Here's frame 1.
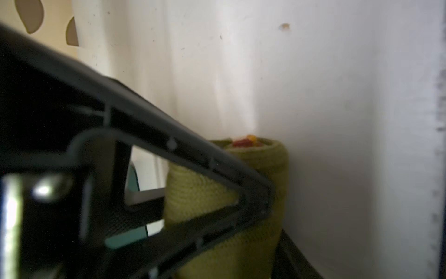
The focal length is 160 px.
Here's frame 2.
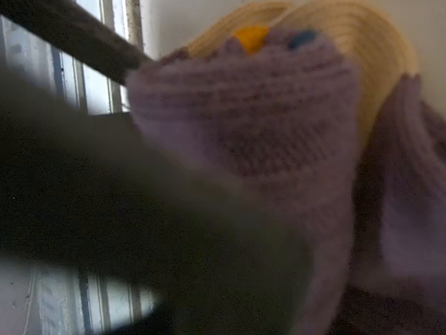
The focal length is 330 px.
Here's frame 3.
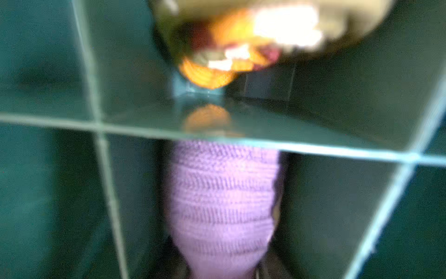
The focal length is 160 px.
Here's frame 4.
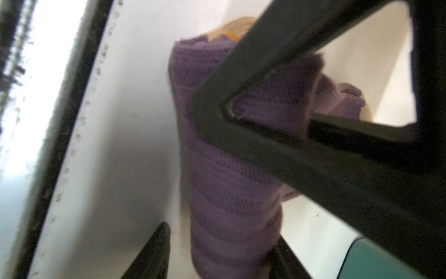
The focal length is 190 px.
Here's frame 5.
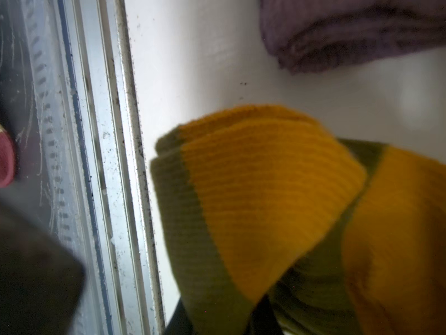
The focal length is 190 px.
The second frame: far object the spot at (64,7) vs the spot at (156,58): The spot at (156,58).
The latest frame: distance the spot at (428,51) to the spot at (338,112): 3 centimetres.
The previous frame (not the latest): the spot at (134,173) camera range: 8 centimetres.
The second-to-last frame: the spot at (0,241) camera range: 6 centimetres.
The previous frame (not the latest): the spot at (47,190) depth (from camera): 6 centimetres.
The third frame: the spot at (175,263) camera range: 6 centimetres.
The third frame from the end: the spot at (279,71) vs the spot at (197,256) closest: The spot at (197,256).
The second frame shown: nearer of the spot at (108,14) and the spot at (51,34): The spot at (51,34).
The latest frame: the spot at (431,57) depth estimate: 6 centimetres.
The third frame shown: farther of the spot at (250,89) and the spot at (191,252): The spot at (250,89).
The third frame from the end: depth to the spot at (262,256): 7 centimetres.
